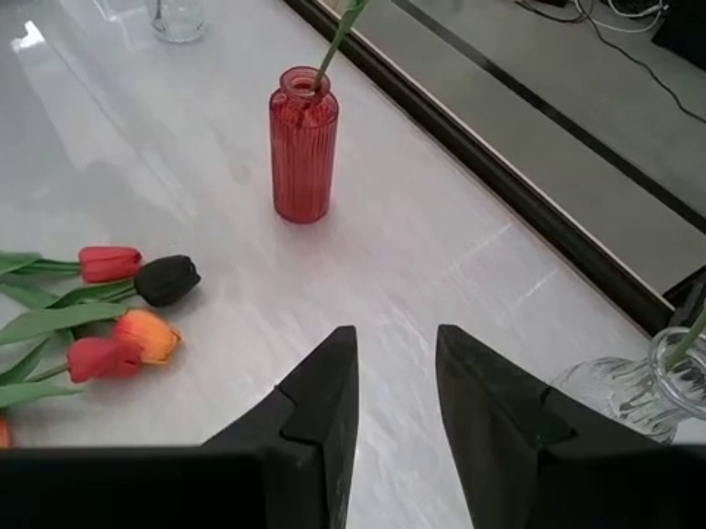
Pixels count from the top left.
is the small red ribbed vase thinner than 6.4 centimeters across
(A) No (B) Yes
(B) Yes
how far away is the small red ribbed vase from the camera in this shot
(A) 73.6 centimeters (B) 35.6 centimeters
(B) 35.6 centimeters
